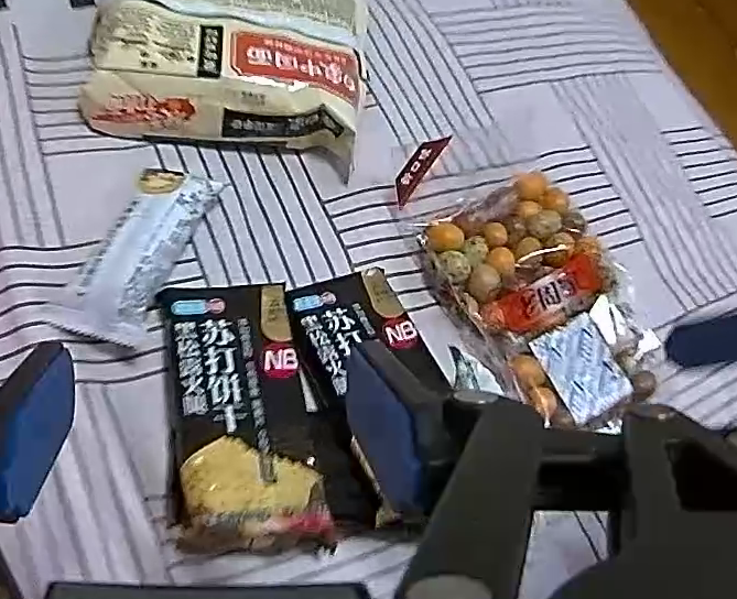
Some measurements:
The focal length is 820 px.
Query: Which one is less deep in the scene, the surface at <161, 195> or the surface at <734, 2>?
Result: surface at <161, 195>
Query: Point to a small red wrapper.
Result: <421, 166>
Query: Depth of the surface at <270, 552> from the viewer (mm)?
Result: 309
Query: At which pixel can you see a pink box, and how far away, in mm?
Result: Not in this picture
Query: Depth estimate for the large beige packet at <236, 61>, please. Give it in mm.
Result: 372
